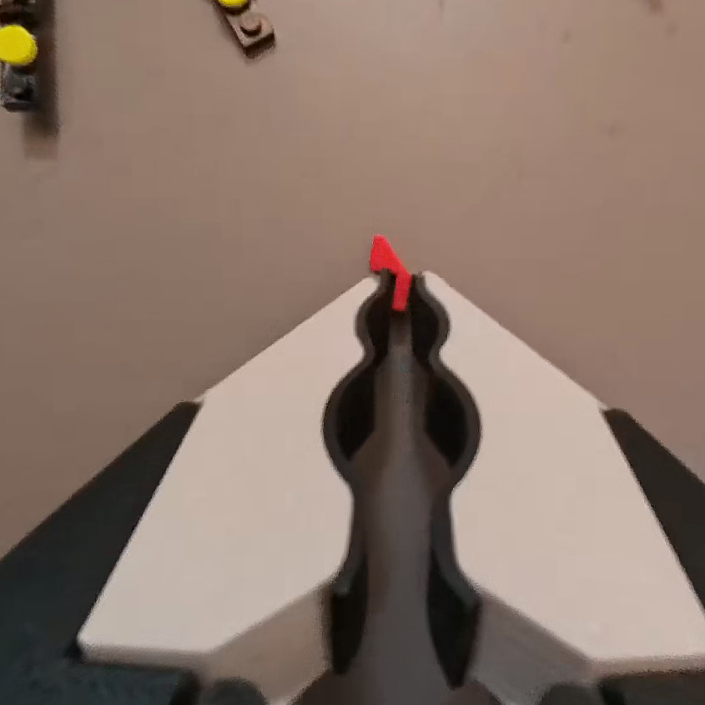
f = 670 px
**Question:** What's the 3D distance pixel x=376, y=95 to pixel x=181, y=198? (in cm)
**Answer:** 5 centimeters

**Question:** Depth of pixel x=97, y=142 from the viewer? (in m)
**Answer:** 0.16 meters

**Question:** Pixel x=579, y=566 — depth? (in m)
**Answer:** 0.07 meters

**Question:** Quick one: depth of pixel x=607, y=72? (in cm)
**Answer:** 15 centimeters

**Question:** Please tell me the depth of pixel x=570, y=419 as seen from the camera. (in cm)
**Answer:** 9 centimeters

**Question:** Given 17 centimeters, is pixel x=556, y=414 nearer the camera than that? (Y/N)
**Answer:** Y

